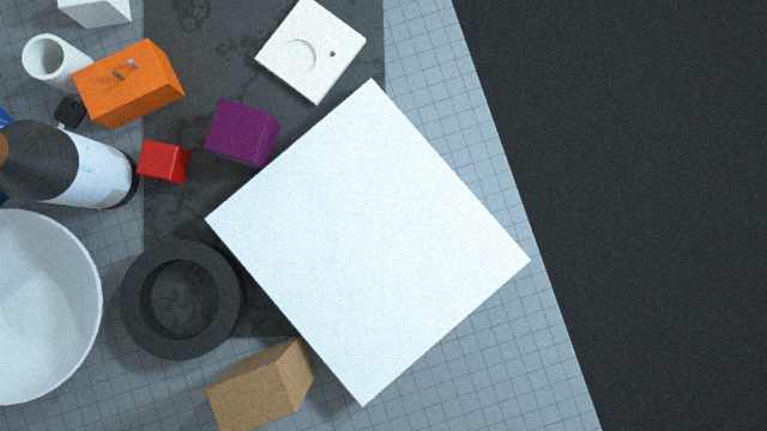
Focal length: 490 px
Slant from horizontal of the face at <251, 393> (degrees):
0 degrees
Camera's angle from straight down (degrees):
3 degrees
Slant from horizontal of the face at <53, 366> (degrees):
46 degrees
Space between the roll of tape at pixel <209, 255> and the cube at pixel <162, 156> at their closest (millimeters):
55 mm
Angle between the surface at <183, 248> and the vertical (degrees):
90 degrees
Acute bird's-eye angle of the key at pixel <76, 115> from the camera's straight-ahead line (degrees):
35 degrees
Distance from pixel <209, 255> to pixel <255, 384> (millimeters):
145 mm
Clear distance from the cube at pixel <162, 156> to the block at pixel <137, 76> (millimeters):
35 mm
